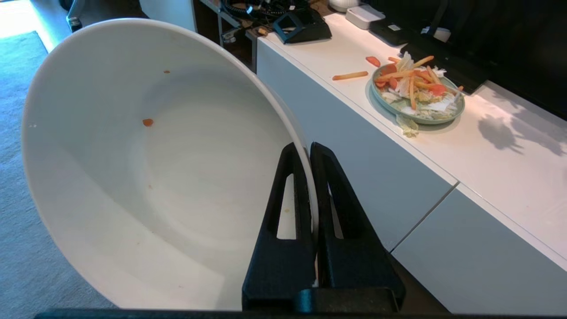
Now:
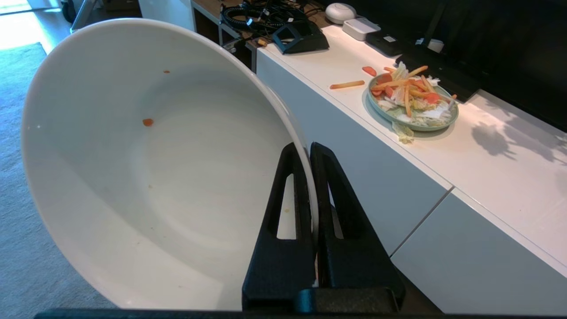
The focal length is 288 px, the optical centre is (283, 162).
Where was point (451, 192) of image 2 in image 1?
[456, 188]
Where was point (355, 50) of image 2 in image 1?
[358, 39]
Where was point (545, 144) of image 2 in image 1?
[553, 137]
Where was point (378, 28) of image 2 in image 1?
[383, 16]
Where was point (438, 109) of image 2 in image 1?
[444, 101]
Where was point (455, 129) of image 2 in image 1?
[461, 122]
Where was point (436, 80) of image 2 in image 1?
[442, 71]
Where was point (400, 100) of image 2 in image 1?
[405, 92]
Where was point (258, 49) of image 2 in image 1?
[258, 39]
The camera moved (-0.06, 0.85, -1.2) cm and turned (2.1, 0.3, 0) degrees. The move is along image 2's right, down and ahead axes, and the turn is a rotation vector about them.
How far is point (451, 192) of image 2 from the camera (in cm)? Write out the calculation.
Same point in image 1: (456, 188)
Lens distortion: small
Without the rotation = (456, 188) rotated by (-2.1, -0.3, 0) degrees = (455, 199)
Shift in y = 199 - 192 = 7 px, too small to triangulate
Depth ≈ 49.1 cm
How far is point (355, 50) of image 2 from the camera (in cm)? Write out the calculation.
Same point in image 1: (358, 39)
Lens distortion: small
Without the rotation = (358, 39) rotated by (-2.1, -0.3, 0) degrees = (355, 51)
Shift in y = 51 - 50 = 1 px, too small to triangulate
Depth ≈ 79.1 cm
